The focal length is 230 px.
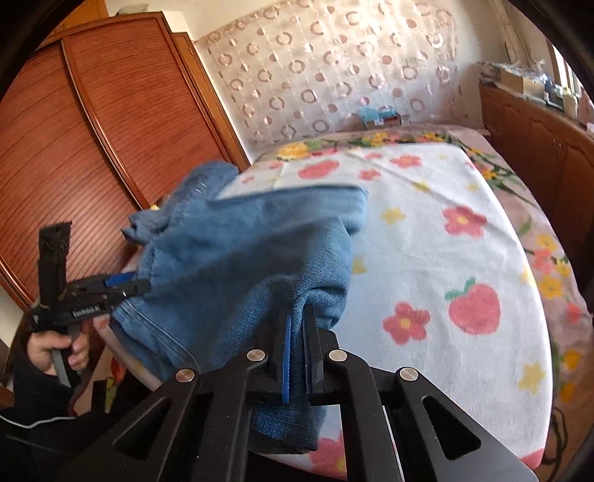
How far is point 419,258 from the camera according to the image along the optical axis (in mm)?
180

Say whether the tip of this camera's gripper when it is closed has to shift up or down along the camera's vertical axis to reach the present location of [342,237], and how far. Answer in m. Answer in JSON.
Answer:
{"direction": "up", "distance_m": 0.047}

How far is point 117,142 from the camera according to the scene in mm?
713

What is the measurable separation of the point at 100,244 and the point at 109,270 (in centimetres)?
11.8

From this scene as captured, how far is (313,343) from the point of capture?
0.088 metres

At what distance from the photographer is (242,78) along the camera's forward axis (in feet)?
5.680

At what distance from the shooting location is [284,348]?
0.085 meters

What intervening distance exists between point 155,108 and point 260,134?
144.0 centimetres

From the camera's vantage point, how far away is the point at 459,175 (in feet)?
0.792

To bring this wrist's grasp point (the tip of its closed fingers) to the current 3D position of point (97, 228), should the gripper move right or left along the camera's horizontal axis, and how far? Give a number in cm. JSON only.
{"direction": "left", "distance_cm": 81.1}

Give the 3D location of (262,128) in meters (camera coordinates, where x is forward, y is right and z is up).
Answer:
(2.120, -0.347, 1.244)

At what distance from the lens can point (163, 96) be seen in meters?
0.894

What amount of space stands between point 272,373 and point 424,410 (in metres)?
0.053

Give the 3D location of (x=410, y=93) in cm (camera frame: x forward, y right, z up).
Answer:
(141.4, 91.2, 128.5)

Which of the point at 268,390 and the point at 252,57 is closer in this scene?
the point at 268,390

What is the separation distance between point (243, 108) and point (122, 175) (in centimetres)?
166.7

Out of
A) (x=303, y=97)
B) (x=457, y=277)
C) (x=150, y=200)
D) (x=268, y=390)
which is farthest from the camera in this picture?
(x=303, y=97)

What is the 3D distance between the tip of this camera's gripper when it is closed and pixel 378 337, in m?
0.060

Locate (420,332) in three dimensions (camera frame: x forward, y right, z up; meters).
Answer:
(0.135, 0.082, -0.053)

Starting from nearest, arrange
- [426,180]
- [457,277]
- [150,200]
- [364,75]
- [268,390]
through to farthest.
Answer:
[268,390] → [457,277] → [426,180] → [150,200] → [364,75]

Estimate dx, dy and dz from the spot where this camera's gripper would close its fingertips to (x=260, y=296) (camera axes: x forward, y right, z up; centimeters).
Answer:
(0.8, -2.3, 1.0)

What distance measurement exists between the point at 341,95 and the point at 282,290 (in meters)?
2.065

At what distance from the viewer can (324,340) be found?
91 mm

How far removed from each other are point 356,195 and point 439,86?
75.60 inches

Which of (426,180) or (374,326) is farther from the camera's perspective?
(426,180)

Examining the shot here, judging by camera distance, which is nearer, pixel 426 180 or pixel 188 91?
pixel 426 180

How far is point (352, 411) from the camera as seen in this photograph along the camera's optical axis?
0.054 m
